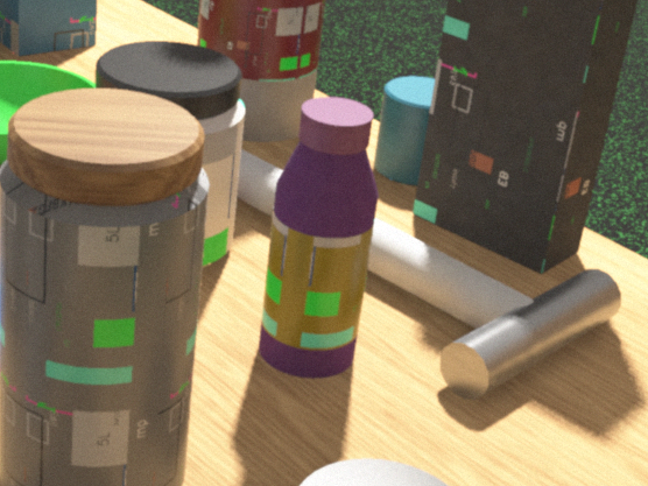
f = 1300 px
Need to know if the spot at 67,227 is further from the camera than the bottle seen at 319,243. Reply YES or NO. NO
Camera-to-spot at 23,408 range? 45.1 centimetres
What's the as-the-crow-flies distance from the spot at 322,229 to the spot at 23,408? 15.3 centimetres
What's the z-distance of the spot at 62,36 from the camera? 88.7 centimetres
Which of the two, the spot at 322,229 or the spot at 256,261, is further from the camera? the spot at 256,261
